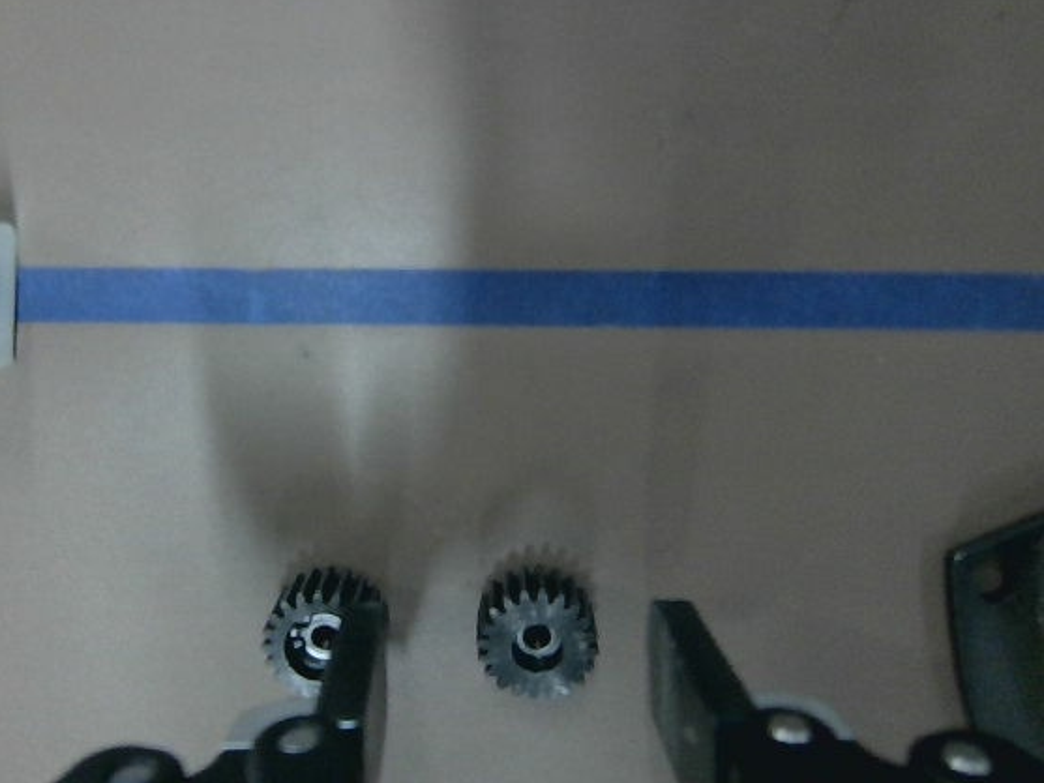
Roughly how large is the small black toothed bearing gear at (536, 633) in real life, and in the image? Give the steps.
True size ≈ 2.3 cm
Opposite edges: (536, 566), (536, 697)
Size in the image = 697 - 566 = 131 px
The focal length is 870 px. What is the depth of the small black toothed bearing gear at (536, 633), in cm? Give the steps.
Depth = focal length × true size / size in the image = 870 × 2.3 / 131 = 15.3 cm
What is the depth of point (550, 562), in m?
0.16
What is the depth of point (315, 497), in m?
0.16
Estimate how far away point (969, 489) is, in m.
0.15
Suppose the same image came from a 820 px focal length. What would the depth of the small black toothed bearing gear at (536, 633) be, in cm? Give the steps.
Depth = focal length × true size / size in the image = 820 × 2.3 / 131 = 14.4 cm
